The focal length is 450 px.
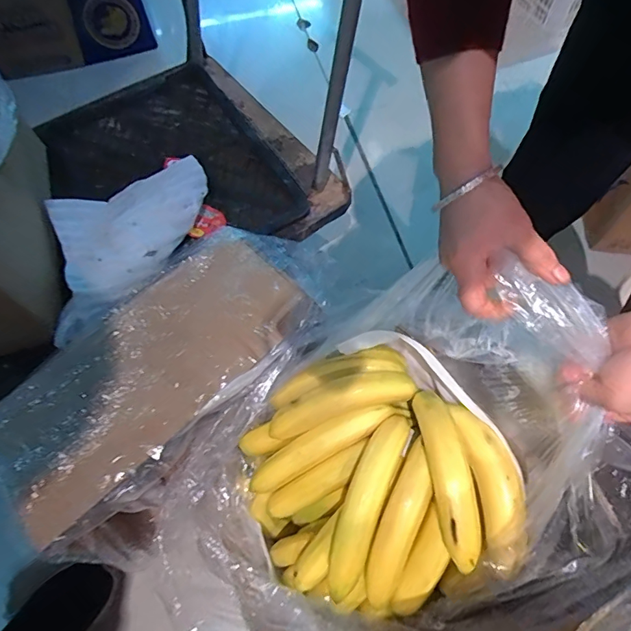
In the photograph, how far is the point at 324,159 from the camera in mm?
809

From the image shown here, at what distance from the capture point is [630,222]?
96.1 cm

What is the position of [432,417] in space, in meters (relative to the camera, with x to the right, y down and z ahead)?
(0.117, 0.102, 0.451)

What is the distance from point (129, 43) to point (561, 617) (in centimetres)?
172.8

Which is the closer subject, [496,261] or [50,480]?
[496,261]

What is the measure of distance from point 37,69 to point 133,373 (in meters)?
1.135

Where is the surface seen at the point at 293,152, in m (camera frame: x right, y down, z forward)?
(-0.045, -0.334, 0.930)

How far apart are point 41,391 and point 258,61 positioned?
53.19 inches

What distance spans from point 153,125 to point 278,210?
0.354 meters

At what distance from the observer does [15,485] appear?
0.525 m

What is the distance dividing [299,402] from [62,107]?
1300 mm

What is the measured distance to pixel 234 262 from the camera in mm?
656

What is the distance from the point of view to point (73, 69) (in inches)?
53.06

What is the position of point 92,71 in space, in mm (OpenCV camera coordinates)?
(-687, -751, 1395)

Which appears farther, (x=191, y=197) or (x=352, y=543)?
(x=191, y=197)

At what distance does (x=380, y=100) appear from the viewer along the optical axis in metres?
1.334

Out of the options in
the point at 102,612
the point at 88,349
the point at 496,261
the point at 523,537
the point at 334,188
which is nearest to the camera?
the point at 496,261

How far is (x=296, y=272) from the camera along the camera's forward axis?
641mm

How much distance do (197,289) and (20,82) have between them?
0.963m

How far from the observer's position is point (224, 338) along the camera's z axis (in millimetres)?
589

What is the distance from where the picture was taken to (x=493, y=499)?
44.5cm

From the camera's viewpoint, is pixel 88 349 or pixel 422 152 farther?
pixel 422 152

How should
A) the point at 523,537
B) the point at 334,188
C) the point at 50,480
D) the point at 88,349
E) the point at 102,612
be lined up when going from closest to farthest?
the point at 523,537 → the point at 50,480 → the point at 88,349 → the point at 102,612 → the point at 334,188
